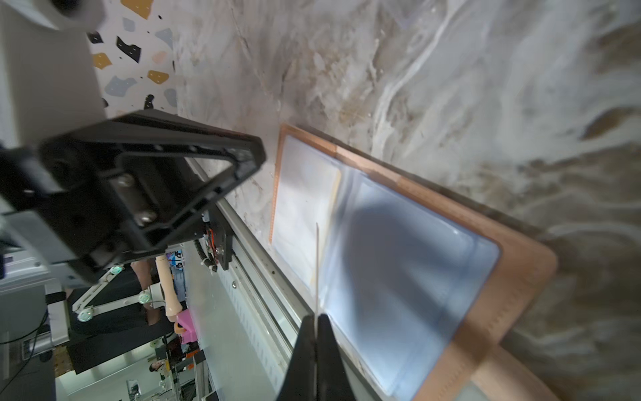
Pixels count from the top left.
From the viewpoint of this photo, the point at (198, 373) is 64.3 cm away.
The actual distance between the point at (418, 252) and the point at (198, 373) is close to 80.1 cm.
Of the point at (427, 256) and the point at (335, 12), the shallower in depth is the point at (427, 256).
